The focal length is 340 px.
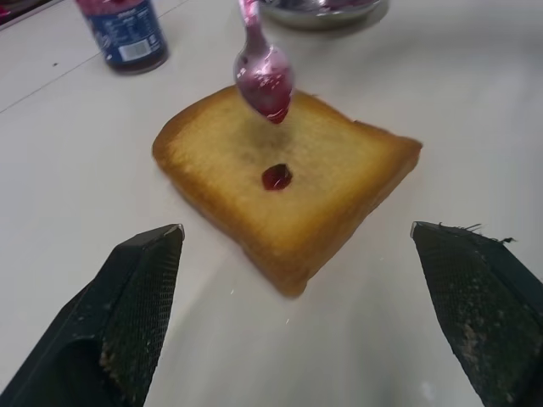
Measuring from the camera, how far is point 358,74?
267 mm

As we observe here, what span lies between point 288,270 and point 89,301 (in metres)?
0.096

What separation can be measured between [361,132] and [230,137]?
0.077 metres

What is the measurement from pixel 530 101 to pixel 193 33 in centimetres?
29.9

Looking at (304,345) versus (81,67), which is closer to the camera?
(304,345)

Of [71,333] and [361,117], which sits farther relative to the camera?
[361,117]

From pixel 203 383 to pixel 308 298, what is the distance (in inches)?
2.30

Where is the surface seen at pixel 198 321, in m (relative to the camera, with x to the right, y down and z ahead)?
(-0.034, 0.054, 0.156)

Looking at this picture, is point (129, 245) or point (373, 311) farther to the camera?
point (373, 311)

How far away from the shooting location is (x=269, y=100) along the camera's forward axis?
0.512 ft

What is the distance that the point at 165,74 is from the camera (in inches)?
11.66

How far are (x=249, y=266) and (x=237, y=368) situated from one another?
0.158 ft

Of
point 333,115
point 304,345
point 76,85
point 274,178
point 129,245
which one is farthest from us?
point 76,85

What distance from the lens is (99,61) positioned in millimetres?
323

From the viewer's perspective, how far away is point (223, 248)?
180mm

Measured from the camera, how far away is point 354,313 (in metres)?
0.152

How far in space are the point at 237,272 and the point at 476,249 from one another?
11.7cm

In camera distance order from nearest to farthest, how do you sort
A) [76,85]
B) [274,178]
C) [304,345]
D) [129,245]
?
1. [129,245]
2. [304,345]
3. [274,178]
4. [76,85]

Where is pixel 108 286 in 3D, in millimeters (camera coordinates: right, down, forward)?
(-31, 16, 64)

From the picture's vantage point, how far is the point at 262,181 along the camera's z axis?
0.176m

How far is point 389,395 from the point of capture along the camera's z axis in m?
0.131

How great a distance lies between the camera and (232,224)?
16.3 centimetres

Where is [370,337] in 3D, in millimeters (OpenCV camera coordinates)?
(42, 57, 145)
